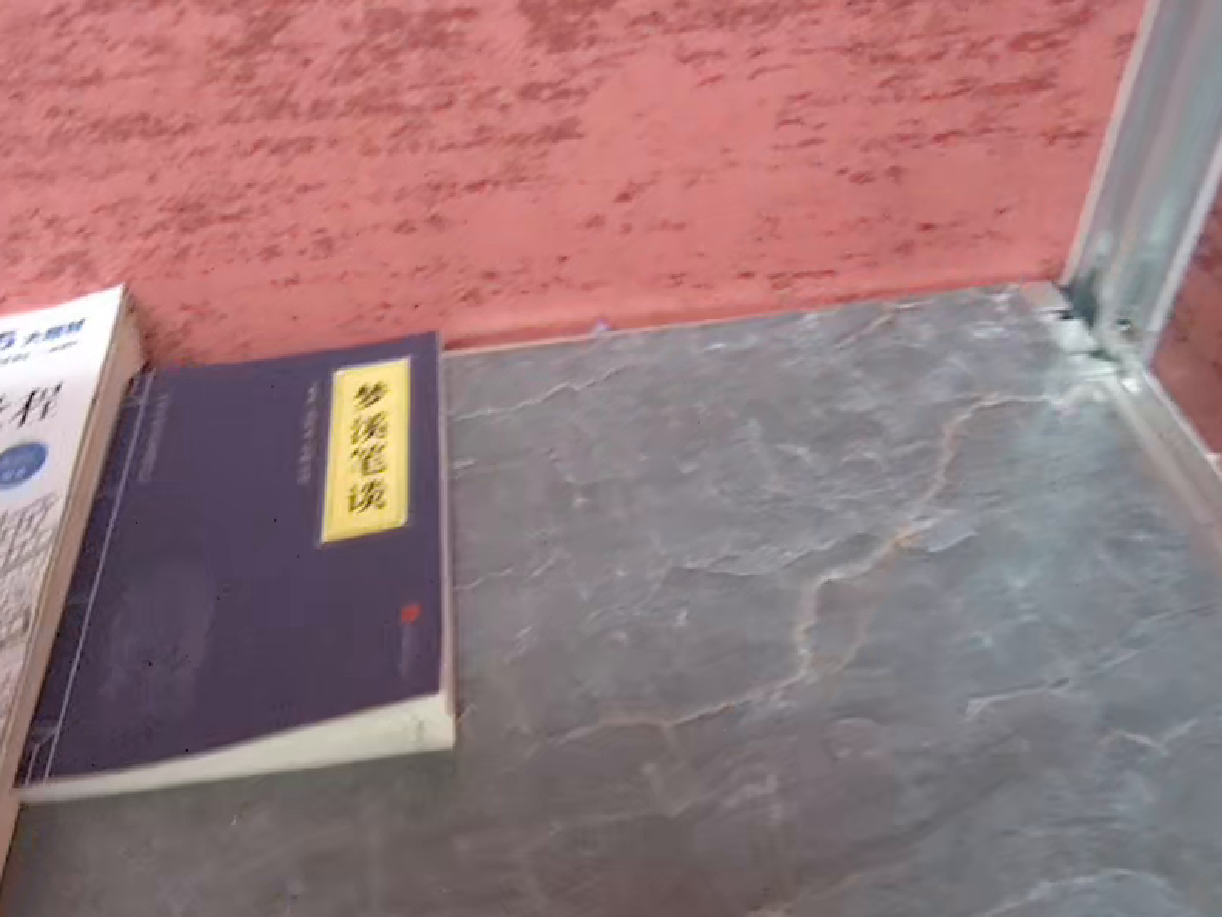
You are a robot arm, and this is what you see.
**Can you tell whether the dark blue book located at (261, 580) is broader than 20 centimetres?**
no

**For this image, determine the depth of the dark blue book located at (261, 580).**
35.0 centimetres

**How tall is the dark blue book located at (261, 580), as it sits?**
1.6 centimetres

